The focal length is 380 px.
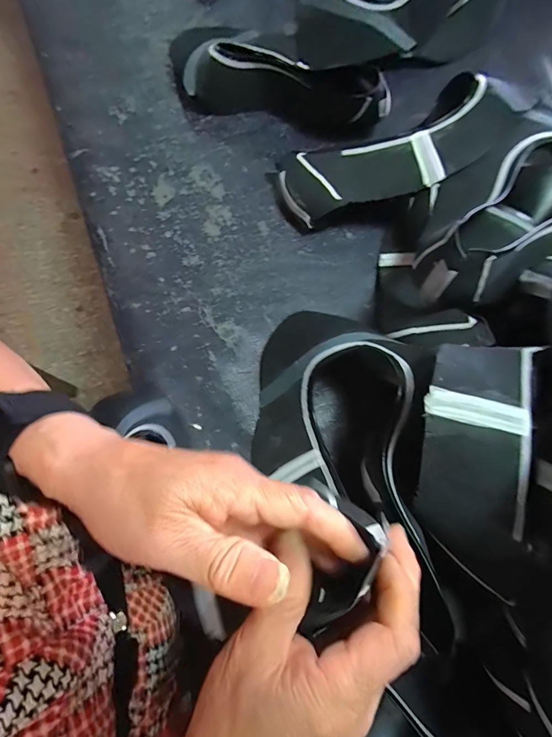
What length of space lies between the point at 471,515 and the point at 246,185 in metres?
0.373

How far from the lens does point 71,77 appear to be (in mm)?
458

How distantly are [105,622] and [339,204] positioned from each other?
0.371 meters

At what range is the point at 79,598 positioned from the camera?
0.214 meters

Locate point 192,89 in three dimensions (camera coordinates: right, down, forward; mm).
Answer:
(-92, -310, 421)

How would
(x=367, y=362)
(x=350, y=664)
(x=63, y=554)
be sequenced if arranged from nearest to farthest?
(x=350, y=664)
(x=63, y=554)
(x=367, y=362)

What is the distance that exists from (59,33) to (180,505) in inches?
24.57

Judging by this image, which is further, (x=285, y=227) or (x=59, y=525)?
(x=285, y=227)

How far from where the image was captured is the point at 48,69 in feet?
1.531

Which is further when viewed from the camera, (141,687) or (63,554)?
(141,687)

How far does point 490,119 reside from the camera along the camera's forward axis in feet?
1.103

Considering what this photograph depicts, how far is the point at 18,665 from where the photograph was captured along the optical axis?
0.569ft

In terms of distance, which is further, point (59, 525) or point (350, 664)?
point (59, 525)

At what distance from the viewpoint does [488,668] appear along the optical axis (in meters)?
0.258

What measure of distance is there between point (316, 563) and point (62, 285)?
1.251 meters

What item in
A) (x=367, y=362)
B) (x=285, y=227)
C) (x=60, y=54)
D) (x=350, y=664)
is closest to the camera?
(x=350, y=664)

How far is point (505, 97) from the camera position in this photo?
0.342 meters

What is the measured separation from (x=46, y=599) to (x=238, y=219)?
354mm

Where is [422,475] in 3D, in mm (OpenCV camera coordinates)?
(89, 65, 231)

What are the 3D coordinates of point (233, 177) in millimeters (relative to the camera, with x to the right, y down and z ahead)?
(-46, -209, 416)

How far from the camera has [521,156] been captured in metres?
0.315

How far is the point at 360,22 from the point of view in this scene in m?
0.446

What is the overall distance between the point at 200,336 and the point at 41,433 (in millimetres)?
198
